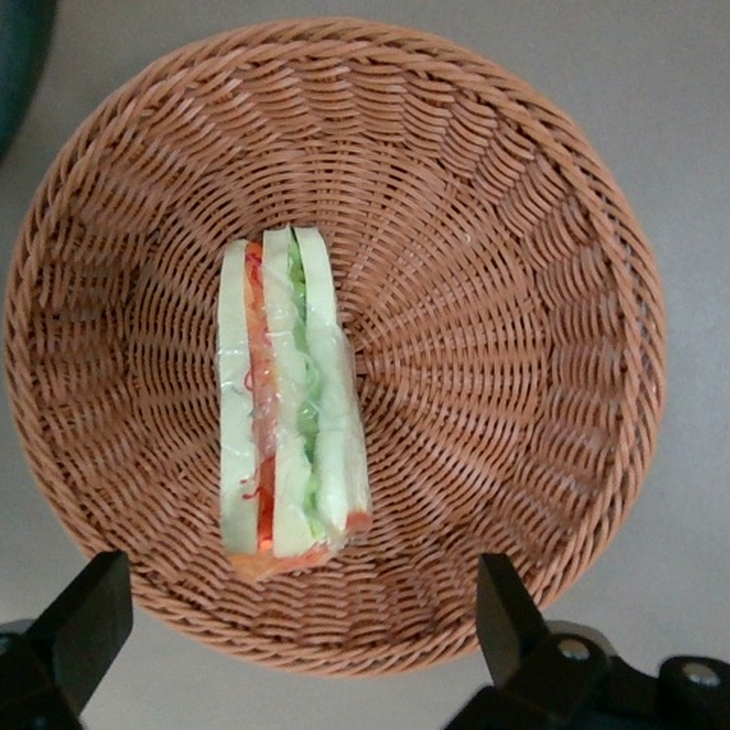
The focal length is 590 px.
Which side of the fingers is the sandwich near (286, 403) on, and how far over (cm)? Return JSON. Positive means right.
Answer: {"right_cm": -1}
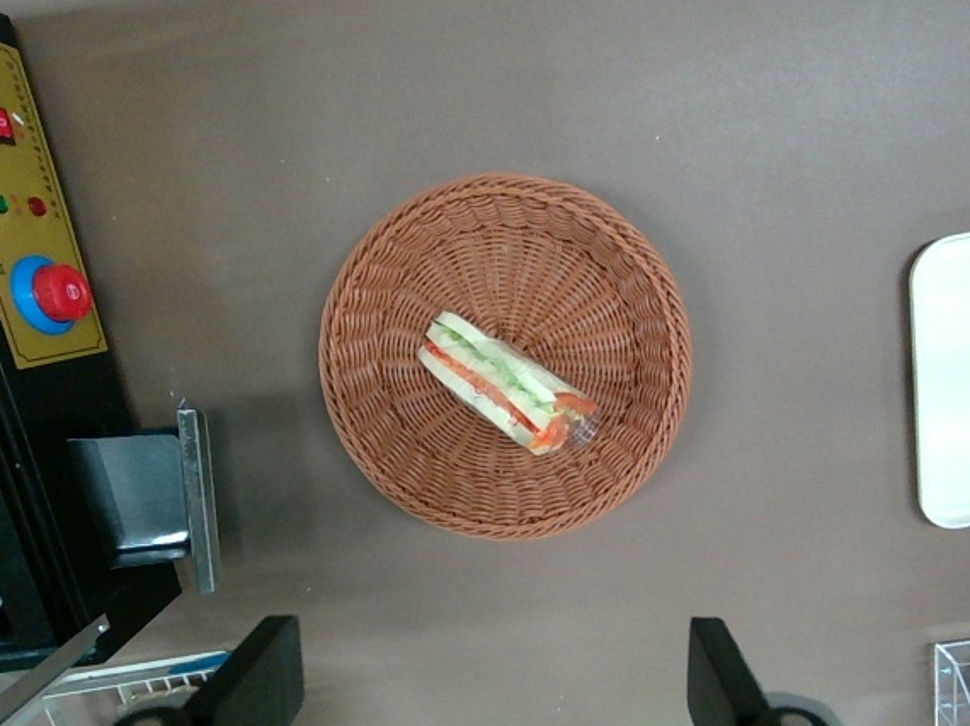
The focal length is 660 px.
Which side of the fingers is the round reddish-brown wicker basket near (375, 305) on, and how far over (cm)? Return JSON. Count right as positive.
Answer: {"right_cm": -13}
